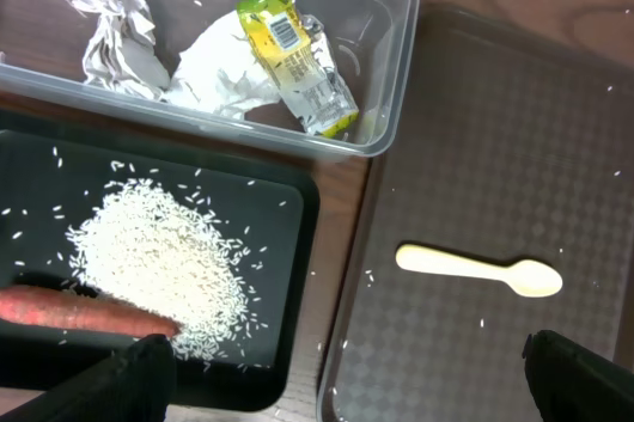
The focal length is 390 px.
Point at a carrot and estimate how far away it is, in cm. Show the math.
Location: (24, 304)
Endpoints: (81, 329), (85, 297)
Size in pixels = sqrt((85 - 81)**2 + (329 - 297)**2) = 32 px
Physical size ~ 2.4 cm
Depth = focal length * physical size / size in pixels = 390 * 2.4 / 32 = 29.2 cm
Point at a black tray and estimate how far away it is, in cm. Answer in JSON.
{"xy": [18, 359], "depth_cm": 29.6}
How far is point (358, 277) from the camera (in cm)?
34.3
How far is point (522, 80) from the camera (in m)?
0.379
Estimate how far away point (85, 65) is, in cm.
27.3
